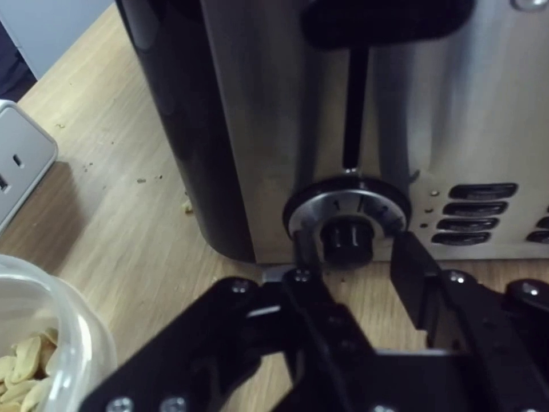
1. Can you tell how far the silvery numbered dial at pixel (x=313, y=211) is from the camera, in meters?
about 0.154 meters
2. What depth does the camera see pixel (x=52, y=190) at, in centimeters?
about 25.9 centimeters
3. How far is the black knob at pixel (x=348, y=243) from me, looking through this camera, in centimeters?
about 15.4 centimeters
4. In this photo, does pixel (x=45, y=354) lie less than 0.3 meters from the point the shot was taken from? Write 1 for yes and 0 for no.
1
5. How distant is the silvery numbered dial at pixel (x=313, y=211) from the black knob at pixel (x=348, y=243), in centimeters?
about 1.8 centimeters
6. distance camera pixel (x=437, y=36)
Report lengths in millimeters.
about 106 millimeters
